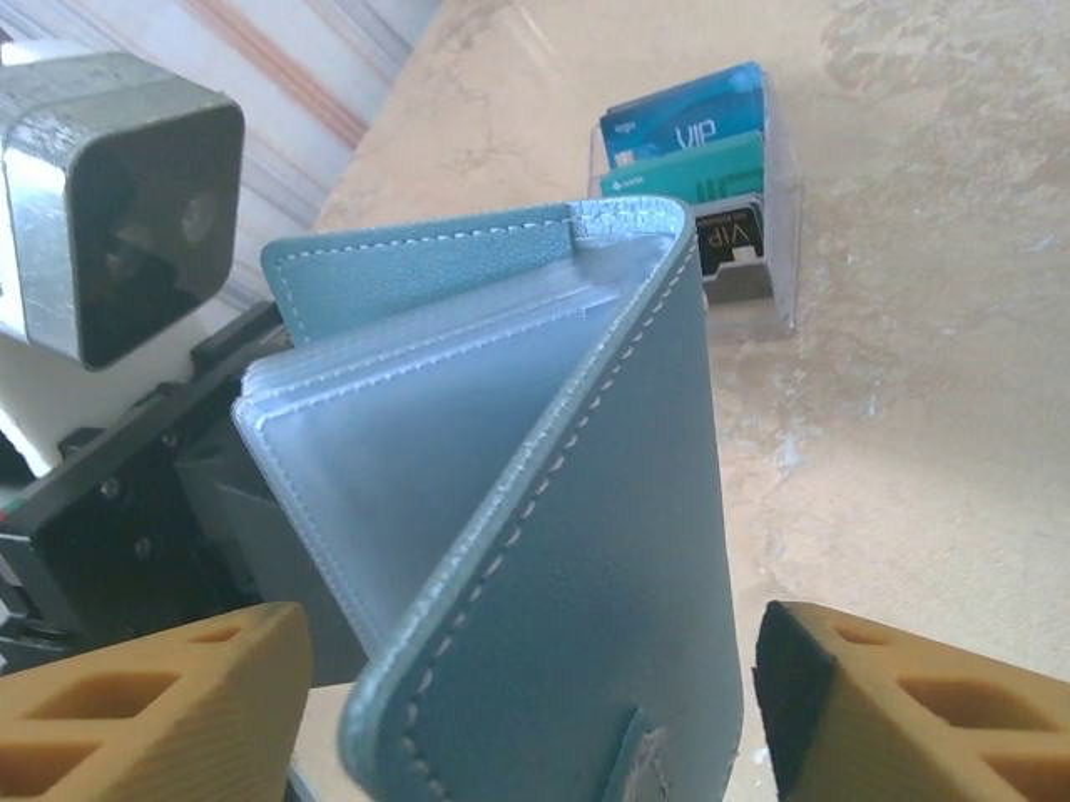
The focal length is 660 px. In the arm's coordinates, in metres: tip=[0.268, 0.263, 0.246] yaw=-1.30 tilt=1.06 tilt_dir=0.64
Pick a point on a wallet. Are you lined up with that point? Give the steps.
Wallet: at (480, 441)
Going straight down, the gripper lands at: (849, 705)
Gap right in the picture ≈ 0.000 m
Gap up in the picture ≈ 0.024 m
Picture right, in the arm's axes = (cos(yaw), sin(yaw)) = (cos(-1.30), sin(-1.30)) = (0.267, -0.964)
Picture up, in the arm's axes = (-sin(yaw), cos(yaw)) = (0.964, 0.267)
Move = gap right * picture right + gap up * picture up = 0.000 * (0.267, -0.964) + 0.024 * (0.964, 0.267) = (0.023, 0.006) m
Goal = tip + move = (0.268, 0.263) + (0.023, 0.006) = (0.291, 0.269) m
Length of the move = sqrt(0.023^2 + 0.006^2) = 0.024 m
Lined up (within 0.02 m)? 0.024 >= 0.02, so no
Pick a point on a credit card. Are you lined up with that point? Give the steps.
Credit card: at (708, 109)
Going straight down, the gripper lands at: (849, 705)
Gap right in the picture ≈ 0.000 m
Gap up in the picture ≈ 0.278 m
Picture right, in the arm's axes = (cos(yaw), sin(yaw)) = (cos(-1.30), sin(-1.30)) = (0.267, -0.964)
Picture up, in the arm's axes = (-sin(yaw), cos(yaw)) = (0.964, 0.267)
Move = gap right * picture right + gap up * picture up = 0.000 * (0.267, -0.964) + 0.278 * (0.964, 0.267) = (0.268, 0.074) m
Goal = tip + move = (0.268, 0.263) + (0.268, 0.074) = (0.536, 0.337) m
Length of the move = sqrt(0.268^2 + 0.074^2) = 0.278 m
Lined up (within 0.02 m)? 0.278 >= 0.02, so no
